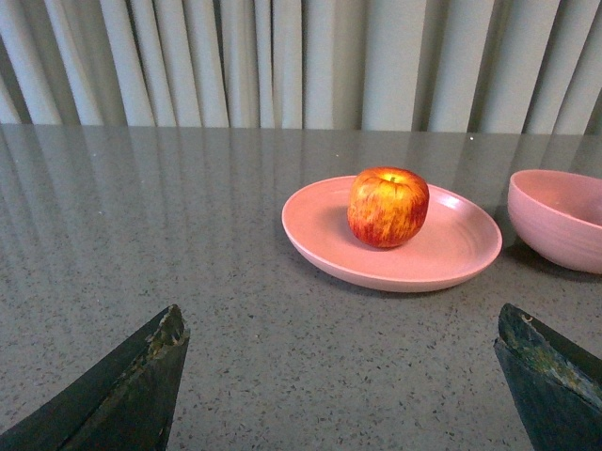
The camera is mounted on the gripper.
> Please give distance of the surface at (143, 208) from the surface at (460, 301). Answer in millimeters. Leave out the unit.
335
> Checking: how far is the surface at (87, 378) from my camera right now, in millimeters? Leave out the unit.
71
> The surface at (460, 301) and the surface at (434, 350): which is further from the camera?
surface at (460, 301)
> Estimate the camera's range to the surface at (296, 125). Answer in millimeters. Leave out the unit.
723
